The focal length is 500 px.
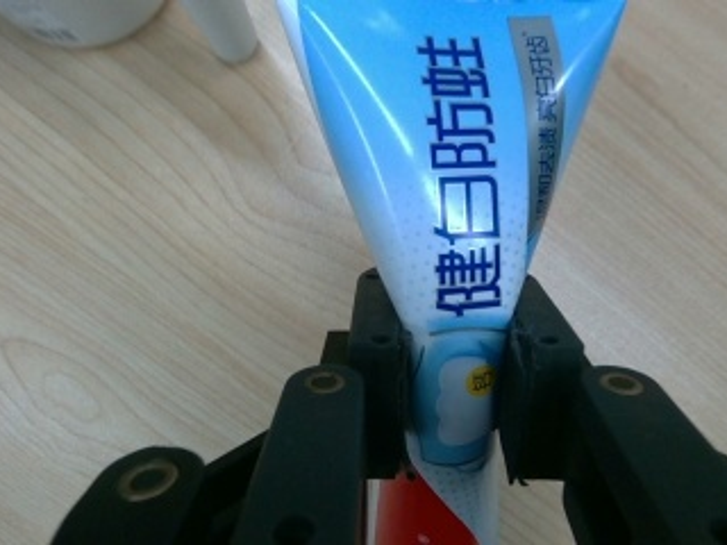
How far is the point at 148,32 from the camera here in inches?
7.69

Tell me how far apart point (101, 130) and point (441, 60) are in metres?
0.17

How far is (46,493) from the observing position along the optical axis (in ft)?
0.61

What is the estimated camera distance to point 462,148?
0.241ft

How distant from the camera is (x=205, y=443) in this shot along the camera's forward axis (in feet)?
0.61

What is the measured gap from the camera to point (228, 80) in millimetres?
193

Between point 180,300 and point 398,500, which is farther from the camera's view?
point 180,300

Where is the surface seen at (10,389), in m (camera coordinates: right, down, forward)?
(-0.128, 0.043, 0.189)

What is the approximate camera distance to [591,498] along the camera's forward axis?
6.6 cm

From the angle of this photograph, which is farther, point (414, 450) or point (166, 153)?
point (166, 153)

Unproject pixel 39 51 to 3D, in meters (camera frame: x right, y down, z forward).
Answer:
(-0.123, -0.085, 0.196)

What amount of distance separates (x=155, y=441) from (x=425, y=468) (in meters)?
0.13

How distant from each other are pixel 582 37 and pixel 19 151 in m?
0.20

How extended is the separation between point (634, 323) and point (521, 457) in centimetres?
12.9

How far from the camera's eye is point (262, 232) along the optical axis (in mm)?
188

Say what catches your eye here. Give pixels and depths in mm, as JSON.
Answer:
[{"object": "tube", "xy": [453, 171], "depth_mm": 74}, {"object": "worktop", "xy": [89, 273], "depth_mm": 190}]

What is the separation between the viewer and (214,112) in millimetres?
192

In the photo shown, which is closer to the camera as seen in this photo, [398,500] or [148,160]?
[398,500]
